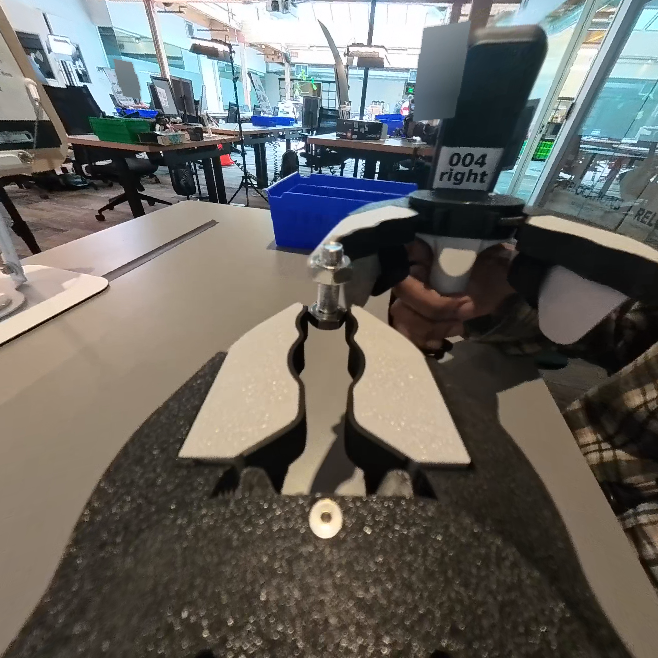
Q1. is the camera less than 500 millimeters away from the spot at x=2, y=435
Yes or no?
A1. Yes

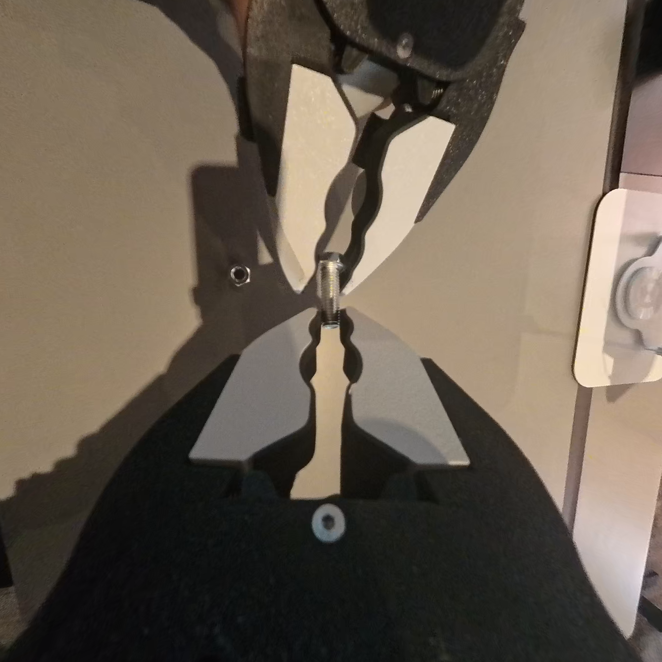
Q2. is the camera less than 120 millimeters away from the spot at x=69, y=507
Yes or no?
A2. No

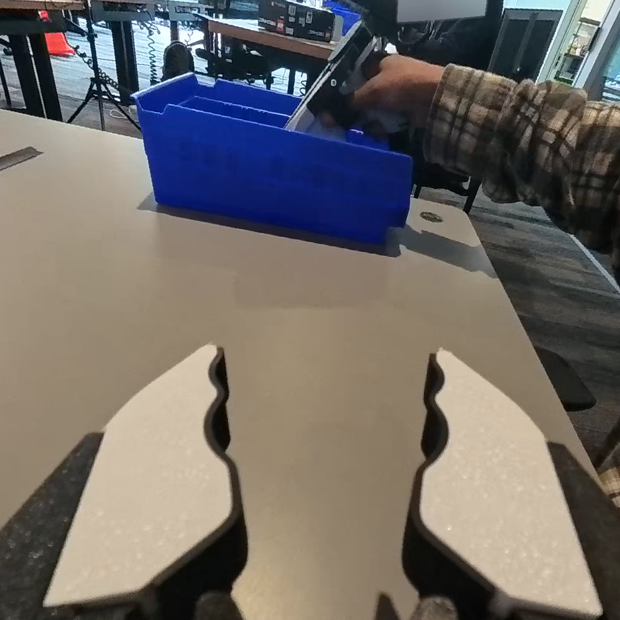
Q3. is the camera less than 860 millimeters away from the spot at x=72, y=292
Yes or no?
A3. Yes

